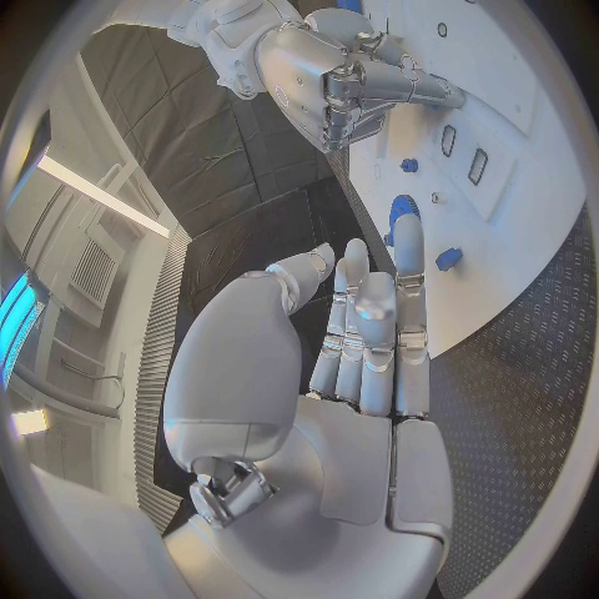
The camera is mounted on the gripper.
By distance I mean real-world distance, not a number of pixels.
1. How far apart, point to point, are the point at (437, 353) and the point at (186, 132)?
1371 millimeters
2. How far away does the point at (252, 180) sit from the point where this was shot?
1062 millimeters
3. Give the depth of the point at (266, 140) relative to the camera.
876 millimeters
4. does the camera sit more than 900 millimeters from the point at (201, 267)
yes
5. How far away does the point at (437, 353) sit from the point where this was shot?
188 millimeters
6. Which sits in front relative to the camera, the point at (186, 132) or the point at (199, 192)?
the point at (186, 132)
